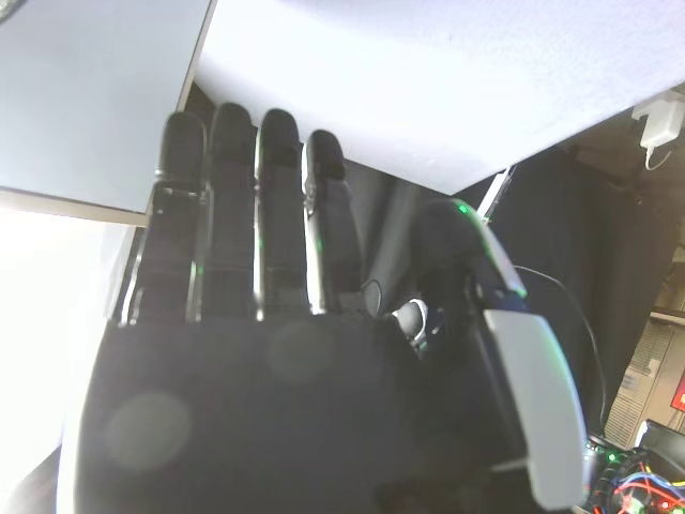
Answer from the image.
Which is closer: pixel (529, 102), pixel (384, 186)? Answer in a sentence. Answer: I'd say pixel (529, 102).
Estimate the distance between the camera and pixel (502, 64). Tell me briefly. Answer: Estimated at 28.7 centimeters.
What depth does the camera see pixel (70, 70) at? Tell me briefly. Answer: 20.2 centimeters or so.
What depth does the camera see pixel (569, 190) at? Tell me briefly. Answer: Looks like 81.4 centimeters.
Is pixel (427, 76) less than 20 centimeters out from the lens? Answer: No.
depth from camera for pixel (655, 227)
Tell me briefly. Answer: 85.5 centimeters or so.
